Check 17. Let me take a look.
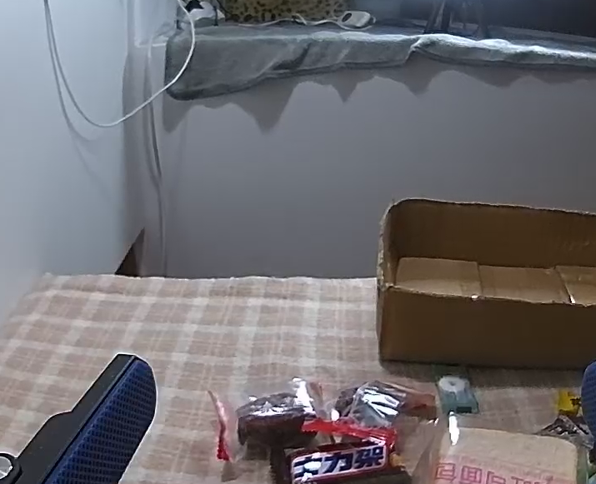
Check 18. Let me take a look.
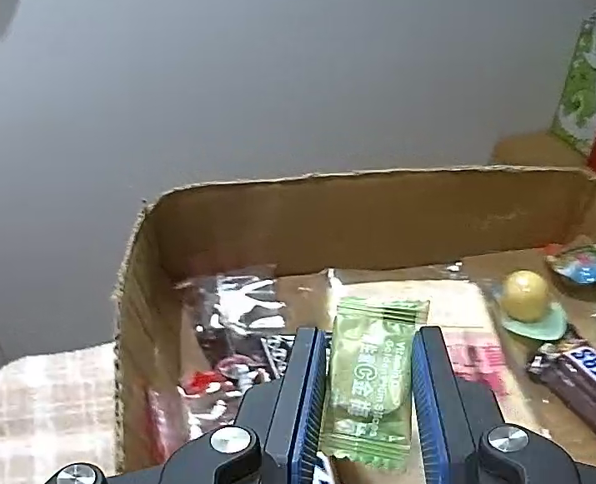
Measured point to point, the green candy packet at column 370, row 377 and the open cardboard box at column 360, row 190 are 14.9 cm apart.
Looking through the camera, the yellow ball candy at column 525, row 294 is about 24.4 cm away.
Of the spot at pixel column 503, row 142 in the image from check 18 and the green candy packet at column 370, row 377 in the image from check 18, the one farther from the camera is the spot at pixel column 503, row 142 in the image from check 18.
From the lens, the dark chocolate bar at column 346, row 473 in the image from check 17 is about 25.6 cm away.
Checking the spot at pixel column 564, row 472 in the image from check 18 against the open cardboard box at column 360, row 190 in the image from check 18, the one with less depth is the spot at pixel column 564, row 472 in the image from check 18.
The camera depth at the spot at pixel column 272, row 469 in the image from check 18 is 7.9 cm.
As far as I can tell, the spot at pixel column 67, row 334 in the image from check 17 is 39.6 cm from the camera.
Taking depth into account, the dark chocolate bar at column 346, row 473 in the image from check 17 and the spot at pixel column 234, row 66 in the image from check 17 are 67.3 cm apart.
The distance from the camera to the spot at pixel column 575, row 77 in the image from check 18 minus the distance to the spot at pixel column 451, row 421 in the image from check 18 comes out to 70.6 cm.
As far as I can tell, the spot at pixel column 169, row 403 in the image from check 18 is 19.1 cm from the camera.
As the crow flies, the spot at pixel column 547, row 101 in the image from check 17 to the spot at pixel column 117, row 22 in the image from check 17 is 72.6 cm.
